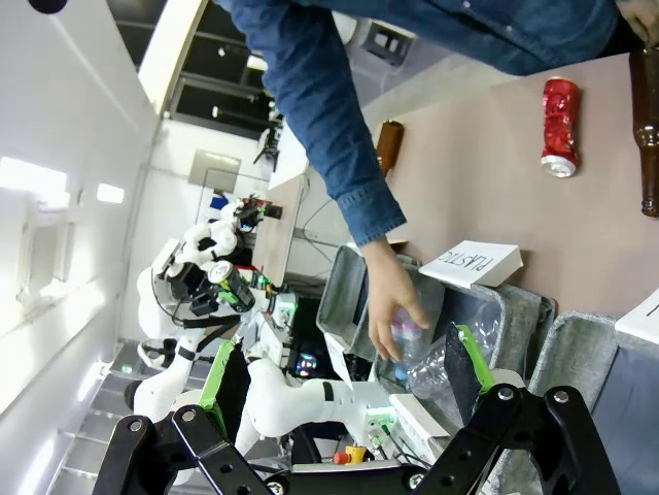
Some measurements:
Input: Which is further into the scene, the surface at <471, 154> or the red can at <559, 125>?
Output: the surface at <471, 154>
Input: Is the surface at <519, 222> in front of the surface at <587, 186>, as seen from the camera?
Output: no
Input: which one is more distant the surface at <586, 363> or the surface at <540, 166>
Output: the surface at <540, 166>
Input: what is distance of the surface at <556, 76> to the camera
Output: roughly 16 inches
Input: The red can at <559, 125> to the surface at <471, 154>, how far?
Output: roughly 10 inches
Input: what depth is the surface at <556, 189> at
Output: roughly 17 inches
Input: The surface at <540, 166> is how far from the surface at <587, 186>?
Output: roughly 4 inches
